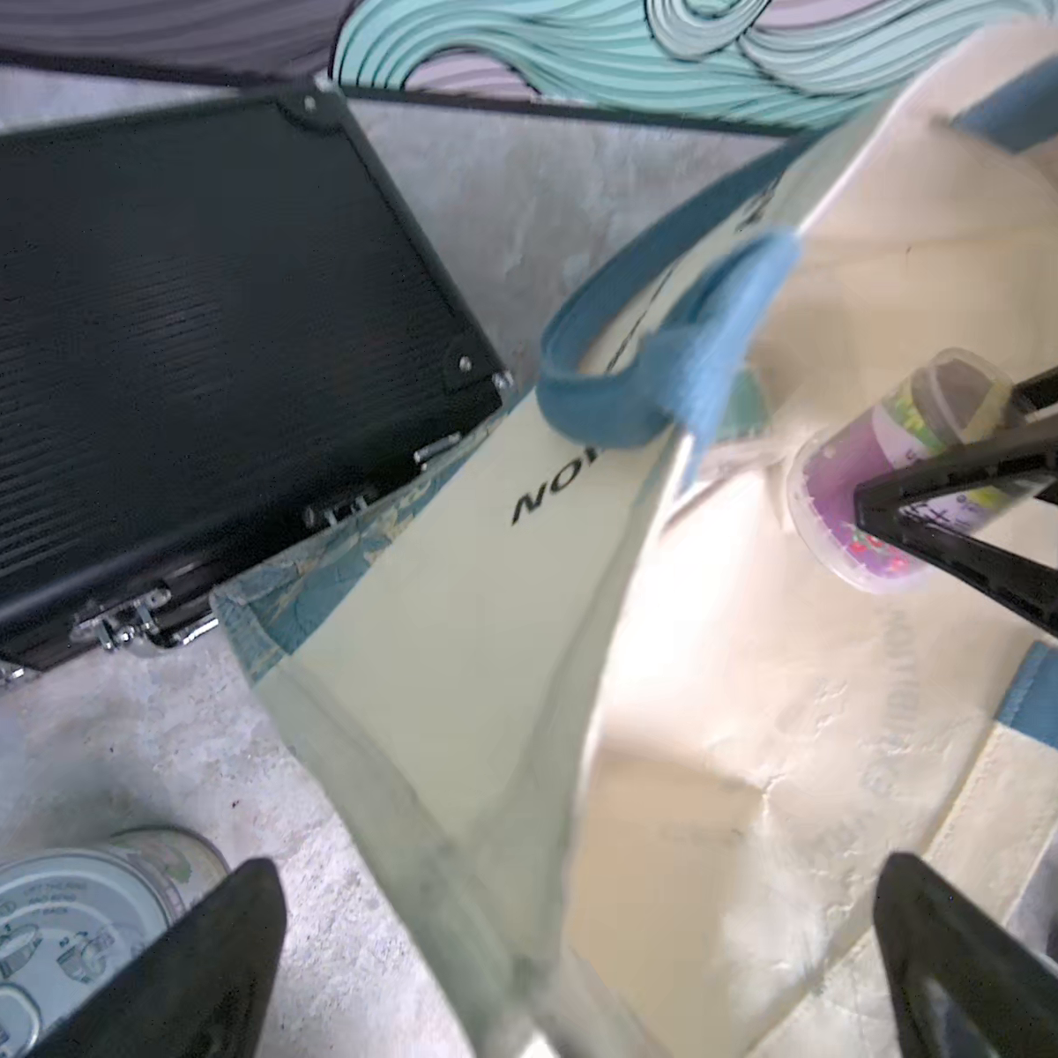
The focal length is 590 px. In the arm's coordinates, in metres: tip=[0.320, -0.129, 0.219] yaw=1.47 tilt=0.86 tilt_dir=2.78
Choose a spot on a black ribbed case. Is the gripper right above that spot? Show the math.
Black ribbed case: pixel (63, 366)
Where the gripper would land: (467, 815)
Gap right in the image ≈ -0.170 m
Gap up in the image ≈ 0.158 m
Image right, in the arm's axes = (cos(yaw), sin(yaw)) = (cos(1.47), sin(1.47)) = (0.101, 0.995)
Image up, in the arm's axes = (-sin(yaw), cos(yaw)) = (-0.995, 0.101)
Move = gap right × image right + gap up × image up = -0.170 × (0.101, 0.995) + 0.158 × (-0.995, 0.101) = (-0.174, -0.153) m
Target = tip + move = (0.320, -0.129) + (-0.174, -0.153) = (0.146, -0.282) m
Length of the move = √((-0.174)² + (-0.153)²) = 0.232 m
Lined up (within 0.02 m)? 0.232 ≥ 0.02, so no
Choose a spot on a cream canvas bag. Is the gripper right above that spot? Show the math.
Cream canvas bag: pixel (705, 734)
Where the gripper would land: (467, 815)
Gap right in the image ≈ 0.126 m
Gap up in the image ≈ 0.031 m
Image right, in the arm's axes = (cos(yaw), sin(yaw)) = (cos(1.47), sin(1.47)) = (0.101, 0.995)
Image up, in the arm's axes = (-sin(yaw), cos(yaw)) = (-0.995, 0.101)
Move = gap right × image right + gap up × image up = 0.126 × (0.101, 0.995) + 0.031 × (-0.995, 0.101) = (-0.018, 0.129) m
Target = tip + move = (0.320, -0.129) + (-0.018, 0.129) = (0.302, 0.000) m
Length of the move = √((-0.018)² + 0.129²) = 0.130 m
Lined up (within 0.02 m)? 0.130 ≥ 0.02, so no
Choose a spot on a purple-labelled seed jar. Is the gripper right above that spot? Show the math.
Purple-labelled seed jar: pixel (868, 466)
Where the gripper would land: (467, 815)
Gap right in the image ≈ 0.132 m
Gap up in the image ≈ 0.115 m
Image right, in the arm's axes = (cos(yaw), sin(yaw)) = (cos(1.47), sin(1.47)) = (0.101, 0.995)
Image up, in the arm's axes = (-sin(yaw), cos(yaw)) = (-0.995, 0.101)
Move = gap right × image right + gap up × image up = 0.132 × (0.101, 0.995) + 0.115 × (-0.995, 0.101) = (-0.101, 0.143) m
Target = tip + move = (0.320, -0.129) + (-0.101, 0.143) = (0.219, 0.014) m
Length of the move = √((-0.101)² + 0.143²) = 0.175 m
Lined up (within 0.02 m)? 0.175 ≥ 0.02, so no
